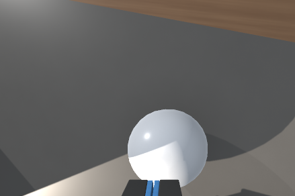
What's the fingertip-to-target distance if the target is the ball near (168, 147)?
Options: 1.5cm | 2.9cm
2.9cm
